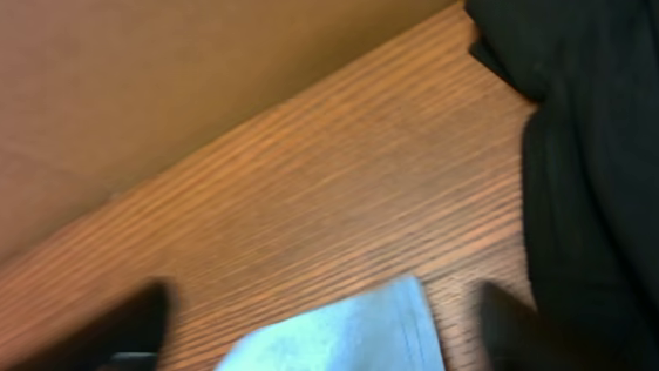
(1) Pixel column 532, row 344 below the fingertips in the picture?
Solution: yes
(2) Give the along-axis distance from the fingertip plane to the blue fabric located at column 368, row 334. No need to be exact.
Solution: 8 cm
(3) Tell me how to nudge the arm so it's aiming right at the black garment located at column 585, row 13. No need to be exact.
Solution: 16 cm right and 6 cm up
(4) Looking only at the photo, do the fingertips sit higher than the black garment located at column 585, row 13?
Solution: no
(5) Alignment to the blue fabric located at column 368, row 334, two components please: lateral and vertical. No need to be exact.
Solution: 3 cm right and 11 cm down
